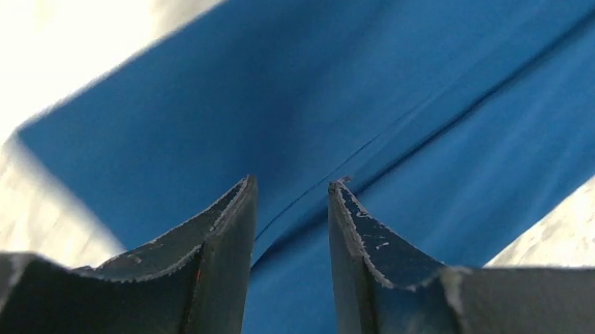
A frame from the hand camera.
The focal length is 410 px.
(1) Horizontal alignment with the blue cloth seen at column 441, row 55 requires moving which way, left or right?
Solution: right
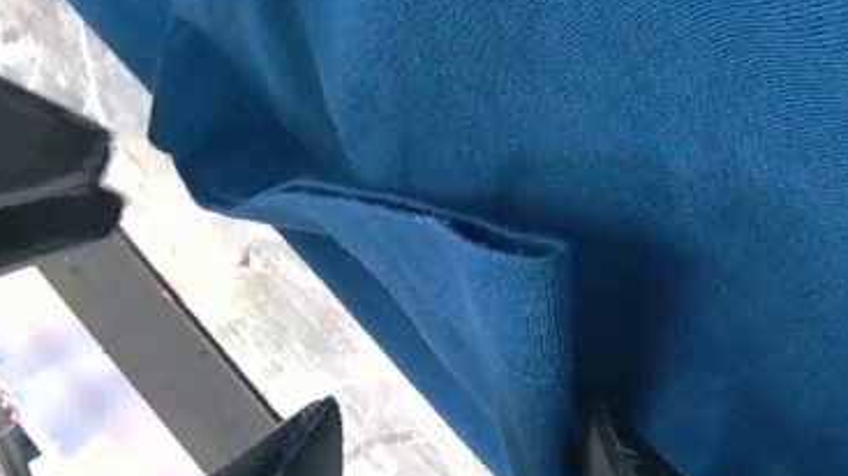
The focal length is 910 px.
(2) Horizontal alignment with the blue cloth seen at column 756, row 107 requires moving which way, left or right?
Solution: right
